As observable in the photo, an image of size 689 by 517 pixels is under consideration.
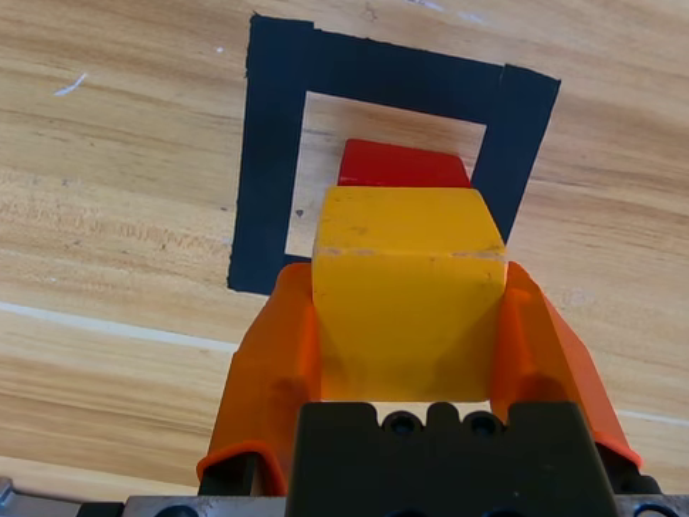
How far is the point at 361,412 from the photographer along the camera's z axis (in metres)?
0.082

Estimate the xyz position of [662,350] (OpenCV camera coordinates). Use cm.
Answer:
(13.3, 3.8, 22.4)

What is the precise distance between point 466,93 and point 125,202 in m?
0.130

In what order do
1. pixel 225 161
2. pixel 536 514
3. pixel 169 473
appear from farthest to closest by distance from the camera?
pixel 169 473 > pixel 225 161 > pixel 536 514

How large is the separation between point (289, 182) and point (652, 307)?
0.495 ft

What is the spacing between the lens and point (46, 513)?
0.284 meters

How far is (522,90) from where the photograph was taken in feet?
0.593

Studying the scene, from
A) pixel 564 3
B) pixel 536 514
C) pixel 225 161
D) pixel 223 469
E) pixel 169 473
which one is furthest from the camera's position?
pixel 169 473

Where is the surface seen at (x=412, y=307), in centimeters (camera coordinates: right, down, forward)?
(1.5, 1.1, 12.5)

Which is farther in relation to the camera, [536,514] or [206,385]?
[206,385]

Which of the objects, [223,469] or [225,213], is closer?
[223,469]

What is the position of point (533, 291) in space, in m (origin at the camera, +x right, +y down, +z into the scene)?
(0.043, 0.008, 0.124)

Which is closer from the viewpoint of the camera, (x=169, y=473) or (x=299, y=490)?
(x=299, y=490)

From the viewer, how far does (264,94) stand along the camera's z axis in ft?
0.620

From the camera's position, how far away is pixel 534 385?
10.1 centimetres

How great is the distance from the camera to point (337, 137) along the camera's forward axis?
7.63 inches

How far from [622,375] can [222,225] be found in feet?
0.581

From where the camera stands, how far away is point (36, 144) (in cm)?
20.4

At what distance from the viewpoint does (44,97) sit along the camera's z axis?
0.196m

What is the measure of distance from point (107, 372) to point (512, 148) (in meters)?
0.195

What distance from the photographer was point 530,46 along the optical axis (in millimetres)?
174

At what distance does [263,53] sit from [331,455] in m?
0.145
